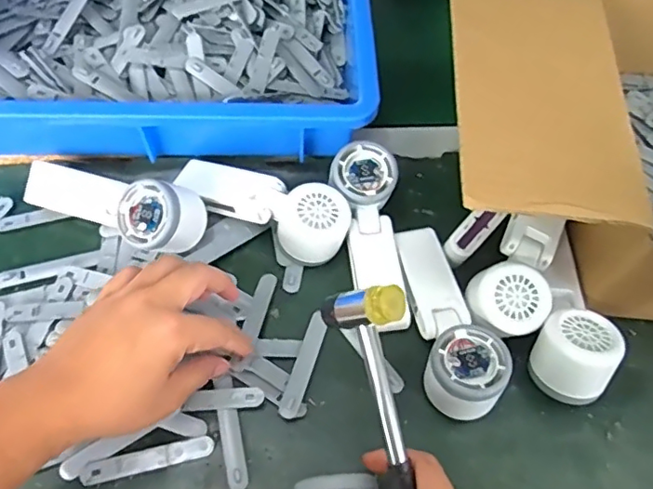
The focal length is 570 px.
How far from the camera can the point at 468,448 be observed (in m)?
0.43

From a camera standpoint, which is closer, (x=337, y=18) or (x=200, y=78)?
(x=200, y=78)

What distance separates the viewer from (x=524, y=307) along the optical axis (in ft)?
1.46

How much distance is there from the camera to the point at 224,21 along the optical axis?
575 millimetres

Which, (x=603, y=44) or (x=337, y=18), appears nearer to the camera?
(x=603, y=44)

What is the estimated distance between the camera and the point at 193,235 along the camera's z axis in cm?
49.4

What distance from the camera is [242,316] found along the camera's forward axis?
482 millimetres

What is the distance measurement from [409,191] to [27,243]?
1.183 ft

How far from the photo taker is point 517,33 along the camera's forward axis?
46.4cm

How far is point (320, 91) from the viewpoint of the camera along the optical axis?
55.8cm

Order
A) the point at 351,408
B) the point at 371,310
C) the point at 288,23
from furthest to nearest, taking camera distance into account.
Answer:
the point at 288,23 → the point at 351,408 → the point at 371,310

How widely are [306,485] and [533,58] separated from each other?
1.202 ft

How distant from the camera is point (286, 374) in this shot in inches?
18.00

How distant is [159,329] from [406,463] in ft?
0.60

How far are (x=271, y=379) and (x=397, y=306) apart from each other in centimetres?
15.0

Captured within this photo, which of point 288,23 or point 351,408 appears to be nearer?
point 351,408

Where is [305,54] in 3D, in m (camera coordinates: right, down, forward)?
(-0.021, -0.195, 0.583)

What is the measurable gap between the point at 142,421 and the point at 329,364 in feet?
0.53

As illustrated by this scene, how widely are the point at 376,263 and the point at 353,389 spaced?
0.11 meters

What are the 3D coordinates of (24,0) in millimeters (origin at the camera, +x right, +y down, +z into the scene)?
(-300, -243, 565)

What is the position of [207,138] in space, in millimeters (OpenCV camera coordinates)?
(-110, -99, 528)

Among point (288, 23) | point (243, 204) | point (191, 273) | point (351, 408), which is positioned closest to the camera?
point (191, 273)

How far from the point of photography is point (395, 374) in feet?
1.52
